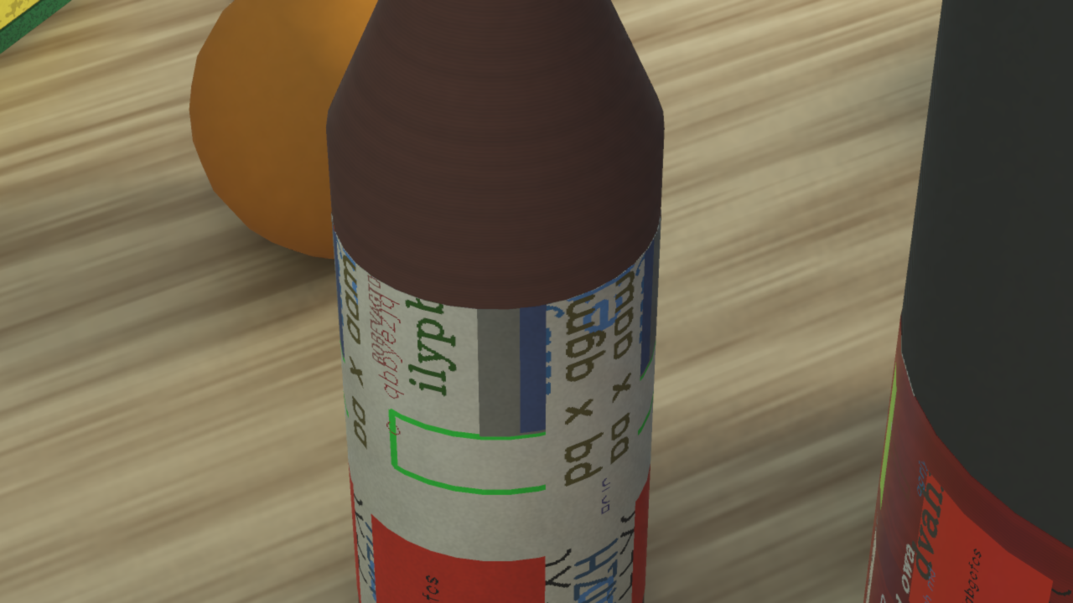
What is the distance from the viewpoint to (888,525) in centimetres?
30.7

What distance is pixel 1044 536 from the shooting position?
27.1 centimetres

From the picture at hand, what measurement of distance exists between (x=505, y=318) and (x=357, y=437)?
51 mm

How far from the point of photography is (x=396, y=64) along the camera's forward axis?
0.366 m

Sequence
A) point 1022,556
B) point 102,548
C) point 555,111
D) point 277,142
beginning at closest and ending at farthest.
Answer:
point 1022,556 → point 555,111 → point 102,548 → point 277,142

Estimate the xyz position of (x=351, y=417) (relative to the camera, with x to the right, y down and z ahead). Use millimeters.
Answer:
(-33, 21, 416)

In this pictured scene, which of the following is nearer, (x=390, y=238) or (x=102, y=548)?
(x=390, y=238)

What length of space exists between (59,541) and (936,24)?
0.287 meters

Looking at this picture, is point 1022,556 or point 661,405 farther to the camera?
point 661,405

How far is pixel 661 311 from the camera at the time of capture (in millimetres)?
544

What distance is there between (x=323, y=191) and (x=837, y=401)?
0.404 ft

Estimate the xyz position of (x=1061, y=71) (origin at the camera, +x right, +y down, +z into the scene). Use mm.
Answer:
(53, -23, 238)

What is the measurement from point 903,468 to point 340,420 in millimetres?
236

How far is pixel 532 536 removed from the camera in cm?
41.2

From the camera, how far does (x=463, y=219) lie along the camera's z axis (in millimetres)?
367

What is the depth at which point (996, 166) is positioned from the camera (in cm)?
25.4

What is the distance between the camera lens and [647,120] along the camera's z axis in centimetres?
37.9

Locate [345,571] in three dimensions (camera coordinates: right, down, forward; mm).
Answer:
(-39, 55, 480)

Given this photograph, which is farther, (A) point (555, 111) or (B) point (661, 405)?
(B) point (661, 405)

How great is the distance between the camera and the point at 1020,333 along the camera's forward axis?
26.0cm

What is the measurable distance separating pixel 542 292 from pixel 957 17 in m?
0.131

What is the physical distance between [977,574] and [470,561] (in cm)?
14.7

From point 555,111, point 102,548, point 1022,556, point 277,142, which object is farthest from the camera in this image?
point 277,142
